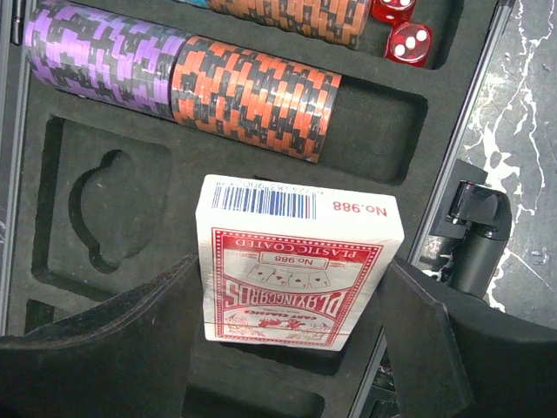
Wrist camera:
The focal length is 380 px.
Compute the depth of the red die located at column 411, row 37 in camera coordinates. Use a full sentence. Relative to the camera, the red die located at column 411, row 37 sits at a depth of 0.161 m.
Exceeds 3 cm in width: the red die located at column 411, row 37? no
